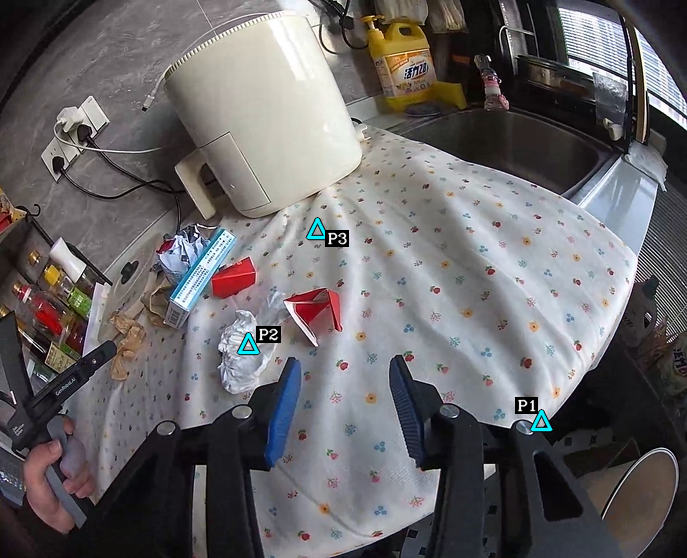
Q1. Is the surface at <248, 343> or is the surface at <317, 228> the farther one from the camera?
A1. the surface at <317, 228>

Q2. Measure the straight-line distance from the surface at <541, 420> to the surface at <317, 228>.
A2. 275 mm

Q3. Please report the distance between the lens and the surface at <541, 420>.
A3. 116 mm

